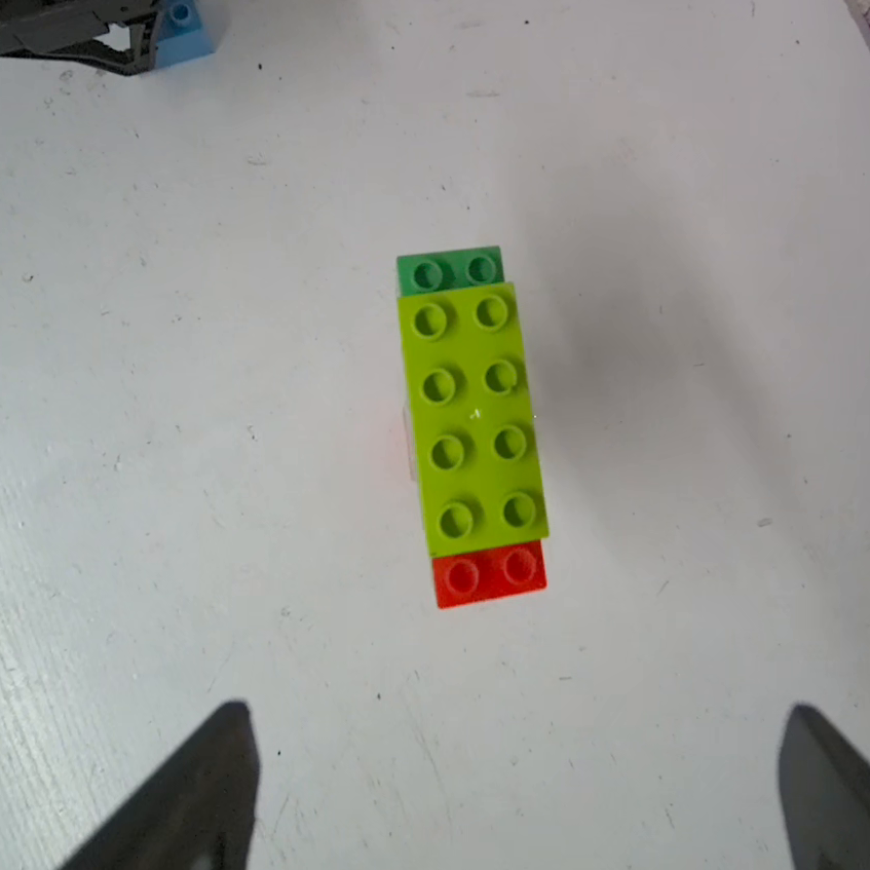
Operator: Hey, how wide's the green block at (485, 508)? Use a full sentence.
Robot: A grasp on the green block at (485, 508) requires a jaw opening of about 3.2 centimetres.
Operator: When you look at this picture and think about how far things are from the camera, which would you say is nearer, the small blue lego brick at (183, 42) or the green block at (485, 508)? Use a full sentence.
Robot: Between the small blue lego brick at (183, 42) and the green block at (485, 508), the lens is nearest to the green block.
